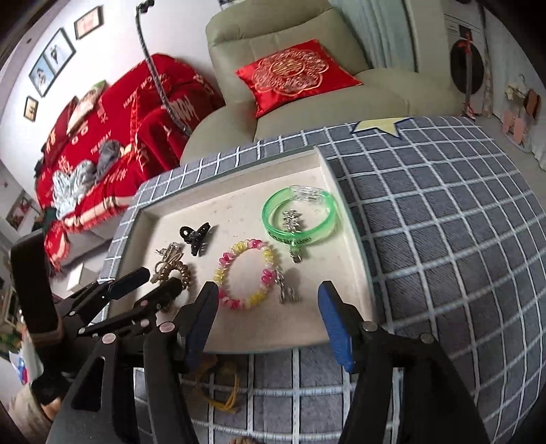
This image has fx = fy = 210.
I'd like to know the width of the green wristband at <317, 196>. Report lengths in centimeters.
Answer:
About 7 centimeters, judging by the image.
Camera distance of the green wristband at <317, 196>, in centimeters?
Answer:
Maybe 22 centimeters.
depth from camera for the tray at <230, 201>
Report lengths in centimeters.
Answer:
Roughly 27 centimeters from the viewpoint.
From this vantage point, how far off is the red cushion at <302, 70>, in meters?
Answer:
It's roughly 0.61 meters from the lens.
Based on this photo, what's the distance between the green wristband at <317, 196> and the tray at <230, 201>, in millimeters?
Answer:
Just about 117 millimeters.
